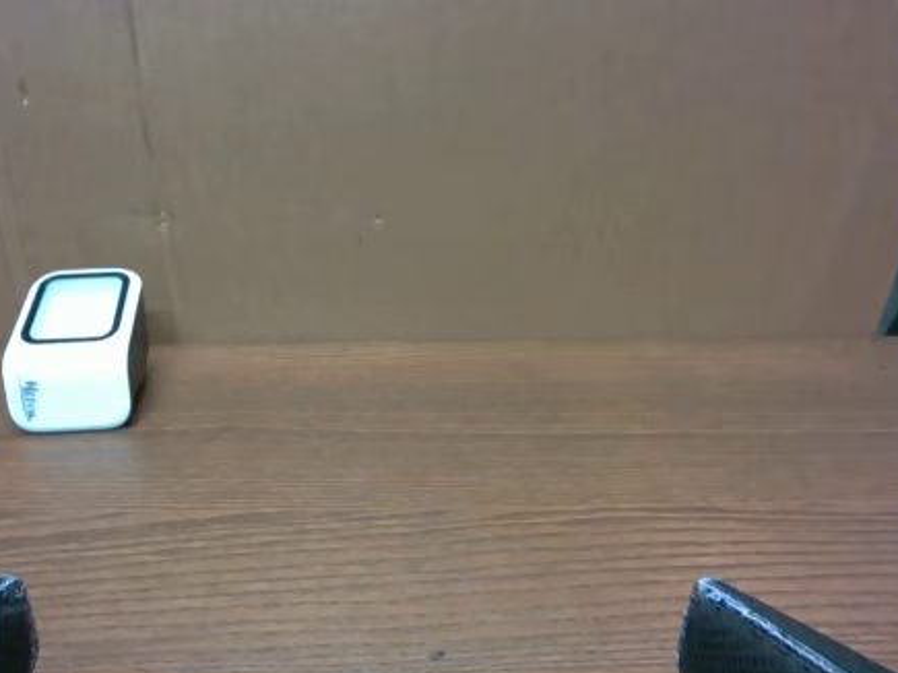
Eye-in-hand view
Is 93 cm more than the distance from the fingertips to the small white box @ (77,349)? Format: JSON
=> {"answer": true}
